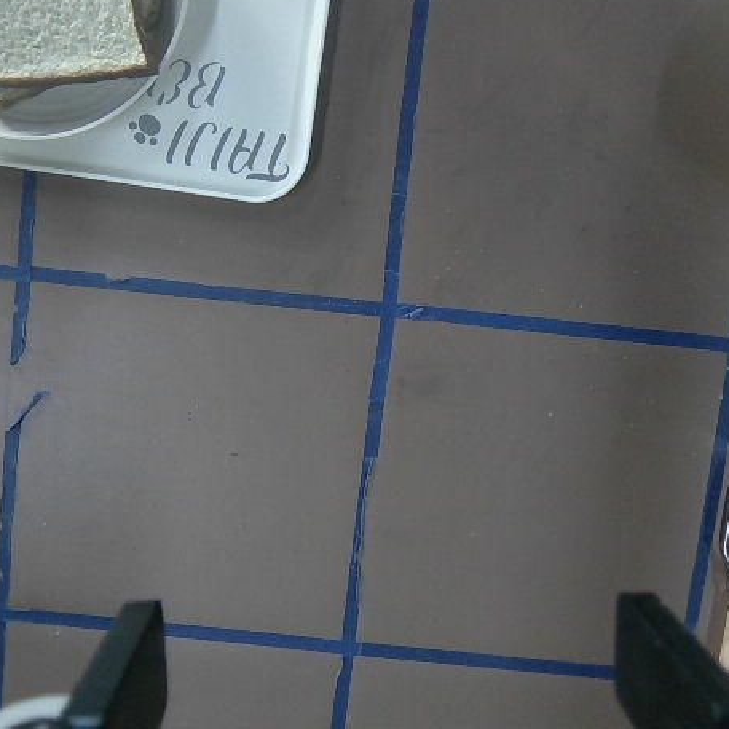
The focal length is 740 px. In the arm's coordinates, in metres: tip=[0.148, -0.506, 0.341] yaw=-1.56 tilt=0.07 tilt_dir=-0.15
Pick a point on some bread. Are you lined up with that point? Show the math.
Bread: pixel (56, 23)
Spot straight below the gripper: (347, 419)
Offset right in the picture ~ -0.159 m
Offset up in the picture ~ 0.237 m
Picture right, in the arm's axes = (cos(yaw), sin(yaw)) = (cos(-1.56), sin(-1.56)) = (0.011, -1.000)
Picture up, in the arm's axes = (-sin(yaw), cos(yaw)) = (1.000, 0.011)
Move = offset right * picture right + offset up * picture up = -0.159 * (0.011, -1.000) + 0.237 * (1.000, 0.011) = (0.235, 0.162) m
New position = tip + move = (0.148, -0.506) + (0.235, 0.162) = (0.383, -0.344) m
Length of the move = sqrt(0.235**2 + 0.162**2) = 0.285 m
Lined up (within 0.02 m)? 0.285 >= 0.02, so no
